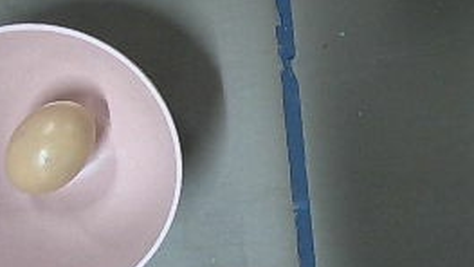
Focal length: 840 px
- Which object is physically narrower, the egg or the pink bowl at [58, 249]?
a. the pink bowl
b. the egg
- b
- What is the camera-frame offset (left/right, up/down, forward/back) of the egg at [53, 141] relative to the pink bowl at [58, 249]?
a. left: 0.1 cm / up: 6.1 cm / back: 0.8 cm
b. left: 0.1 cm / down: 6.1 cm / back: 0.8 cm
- a
